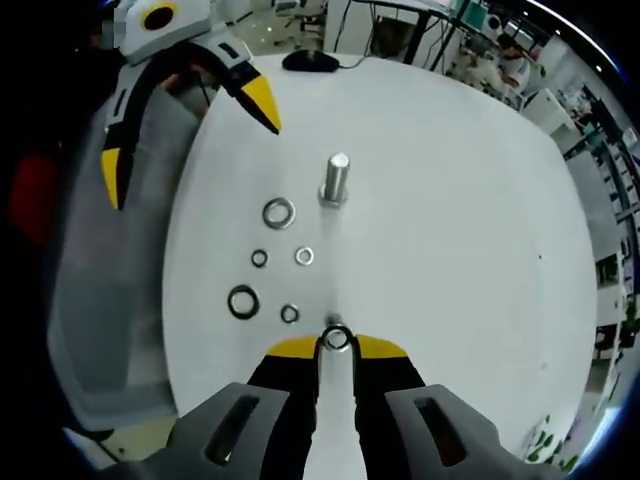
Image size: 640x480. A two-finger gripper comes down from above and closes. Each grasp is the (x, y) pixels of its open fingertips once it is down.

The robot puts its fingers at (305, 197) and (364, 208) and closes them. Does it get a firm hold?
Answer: No

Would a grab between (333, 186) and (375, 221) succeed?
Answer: No

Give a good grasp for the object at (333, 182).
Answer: [[318, 185], [352, 177]]

